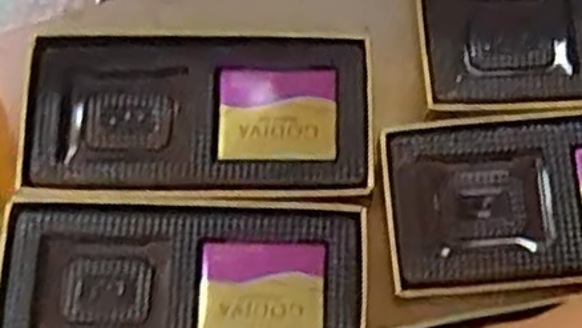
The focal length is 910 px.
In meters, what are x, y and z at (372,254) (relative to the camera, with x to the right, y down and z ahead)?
(0.026, 0.028, 0.285)

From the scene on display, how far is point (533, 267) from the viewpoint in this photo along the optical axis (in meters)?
0.279

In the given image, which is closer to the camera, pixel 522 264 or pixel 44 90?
pixel 522 264

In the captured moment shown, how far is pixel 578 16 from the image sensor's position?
308 millimetres

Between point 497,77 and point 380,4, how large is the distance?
59 mm

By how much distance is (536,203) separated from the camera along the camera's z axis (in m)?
0.287

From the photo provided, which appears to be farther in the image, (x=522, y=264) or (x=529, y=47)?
(x=529, y=47)

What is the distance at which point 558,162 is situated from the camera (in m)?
0.292

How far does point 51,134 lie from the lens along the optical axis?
30.5cm

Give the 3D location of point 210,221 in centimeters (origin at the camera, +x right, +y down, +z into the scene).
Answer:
(-2.6, 1.8, 29.4)

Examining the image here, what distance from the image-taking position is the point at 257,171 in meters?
0.298

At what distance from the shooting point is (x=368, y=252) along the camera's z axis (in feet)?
0.937

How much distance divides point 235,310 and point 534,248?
3.77 inches

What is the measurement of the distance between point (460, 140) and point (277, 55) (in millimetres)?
69

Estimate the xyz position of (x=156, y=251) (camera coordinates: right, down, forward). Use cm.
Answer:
(-4.3, 2.8, 29.6)

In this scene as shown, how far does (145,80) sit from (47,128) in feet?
0.117

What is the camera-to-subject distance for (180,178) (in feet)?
0.985

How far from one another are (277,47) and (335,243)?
71mm

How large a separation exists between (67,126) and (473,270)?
14.1 centimetres

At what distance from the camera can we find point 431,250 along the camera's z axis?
28.4 centimetres
